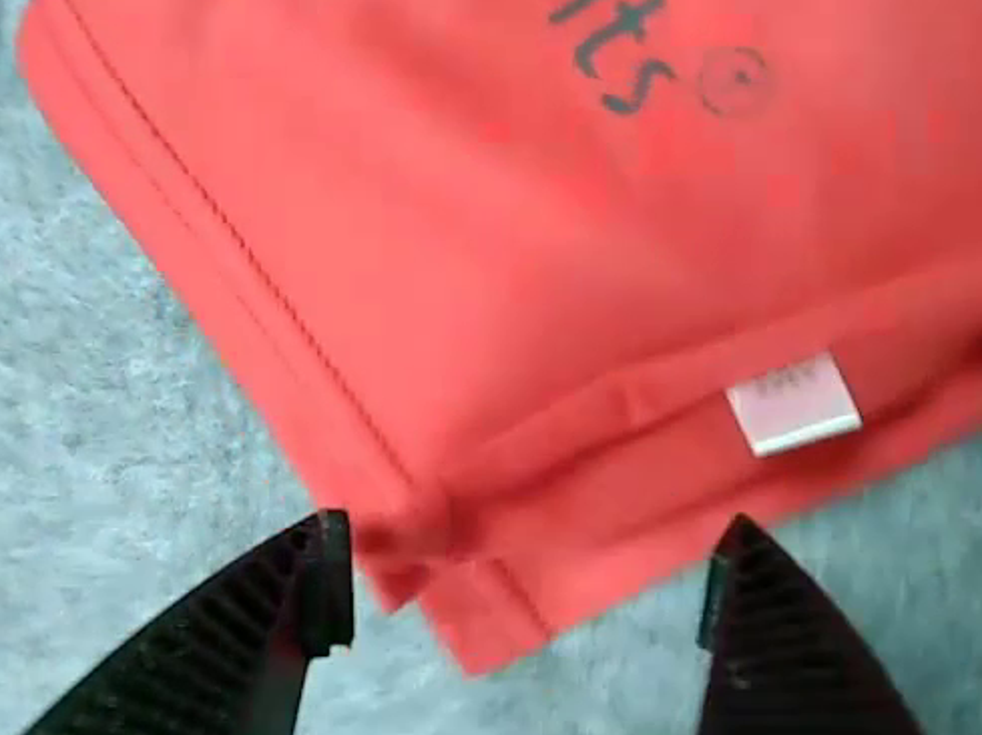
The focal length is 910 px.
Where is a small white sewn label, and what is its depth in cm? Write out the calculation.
Location: (794, 406)
Endpoints: (739, 428), (848, 389)
Size in pixels = sqrt((848 - 739)**2 + (428 - 389)**2) = 116 px
True size ~ 1.8 cm
Depth = focal length * true size / size in pixels = 910 * 1.8 / 116 = 14.1 cm
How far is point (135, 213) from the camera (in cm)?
16.8
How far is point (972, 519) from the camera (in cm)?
15.9
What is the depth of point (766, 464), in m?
0.154
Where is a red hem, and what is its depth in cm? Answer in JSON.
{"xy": [458, 611], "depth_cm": 17.2}
